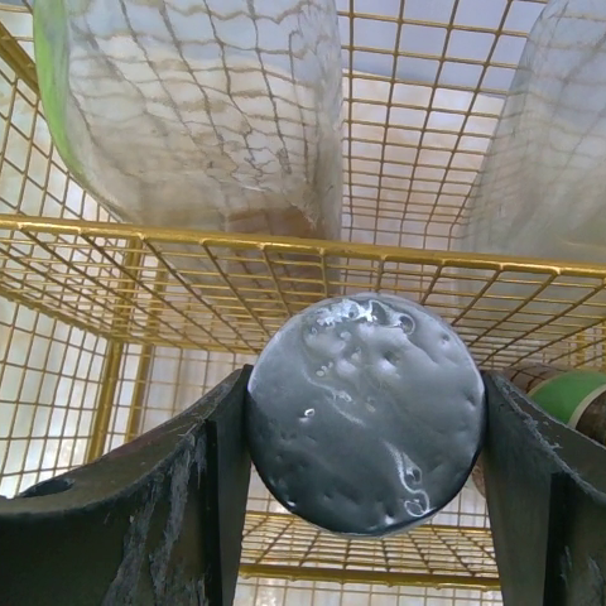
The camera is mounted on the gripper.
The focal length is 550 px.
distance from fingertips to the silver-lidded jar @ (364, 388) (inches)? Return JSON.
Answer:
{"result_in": 1.1}
